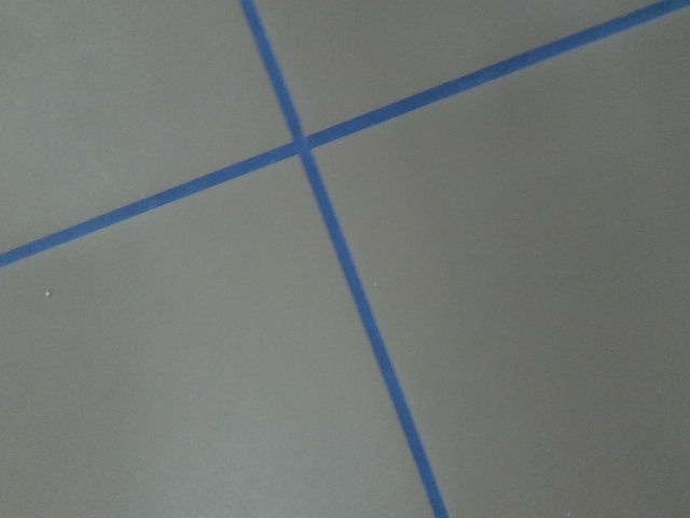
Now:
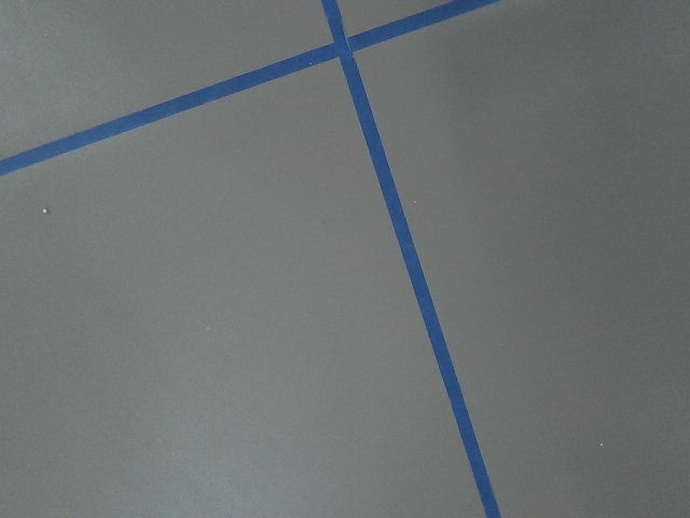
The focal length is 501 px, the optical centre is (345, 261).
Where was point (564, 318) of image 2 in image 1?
[521, 392]
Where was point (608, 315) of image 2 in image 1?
[565, 390]
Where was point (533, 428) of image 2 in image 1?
[494, 496]
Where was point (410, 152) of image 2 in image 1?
[369, 238]
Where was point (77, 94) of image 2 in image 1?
[71, 192]
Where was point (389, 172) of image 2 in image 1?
[350, 256]
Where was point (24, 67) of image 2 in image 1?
[26, 170]
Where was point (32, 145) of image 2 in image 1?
[35, 237]
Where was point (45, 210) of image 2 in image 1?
[48, 293]
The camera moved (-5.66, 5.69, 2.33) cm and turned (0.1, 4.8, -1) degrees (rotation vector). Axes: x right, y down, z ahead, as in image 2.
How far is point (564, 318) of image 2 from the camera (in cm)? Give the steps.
Same point in image 1: (521, 392)
Lens distortion: small
Corrected for the turn = (521, 392) rotated by (-0.1, -4.8, 1) degrees = (473, 392)
Parallax in x = 473 - 564 = -91 px
Pixels from centre = 473 - 345 = 128 px
Depth = (focal length × move right - pixels from centre × move ahead) / parallax = (501 × (-5.66) - 128 × 2.33) / (-91) = (-2835.66 - 298.24) / (-91) = -3133.9 / (-91) = 34.4 cm
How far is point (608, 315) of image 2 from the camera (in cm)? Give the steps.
Same point in image 1: (565, 390)
Lens distortion: small
Corrected for the turn = (565, 390) rotated by (-0.1, -4.8, 1) degrees = (515, 390)
Parallax in x = 515 - 608 = -93 px
Pixels from centre = 515 - 345 = 170 px
Depth = (focal length × move right - pixels from centre × move ahead) / parallax = (501 × (-5.66) - 170 × 2.33) / (-93) = (-2835.66 - 396.1) / (-93) = -3231.76 / (-93) = 34.8 cm
